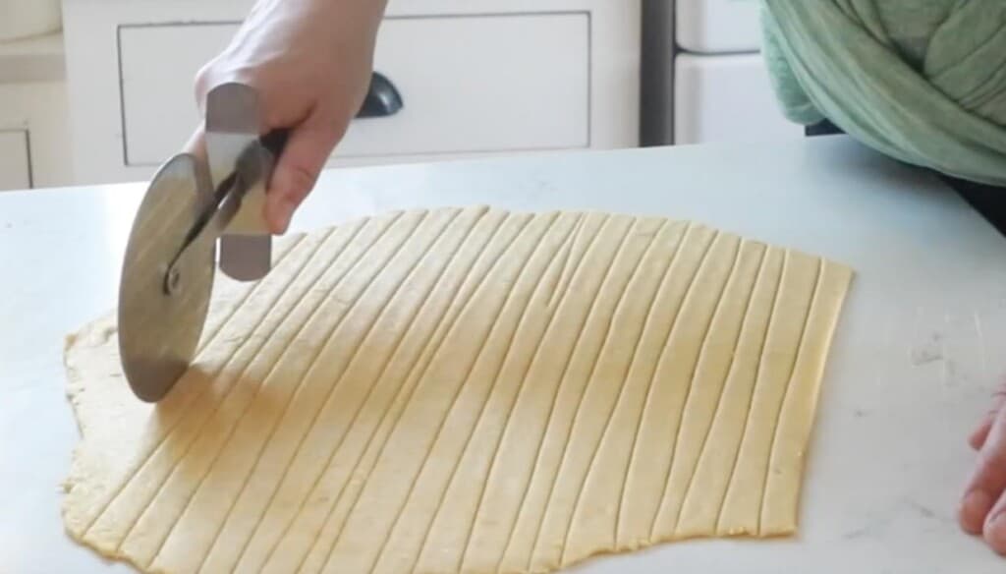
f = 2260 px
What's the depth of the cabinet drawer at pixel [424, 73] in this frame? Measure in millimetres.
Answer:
About 1707 millimetres
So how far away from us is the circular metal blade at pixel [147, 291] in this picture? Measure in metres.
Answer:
About 0.937 metres
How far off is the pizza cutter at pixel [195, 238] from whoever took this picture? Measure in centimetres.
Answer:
About 95.7 centimetres
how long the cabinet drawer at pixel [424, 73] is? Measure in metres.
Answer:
About 0.350 metres
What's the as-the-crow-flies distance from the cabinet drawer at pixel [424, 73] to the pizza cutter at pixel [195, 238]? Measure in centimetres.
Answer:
About 76.6 centimetres
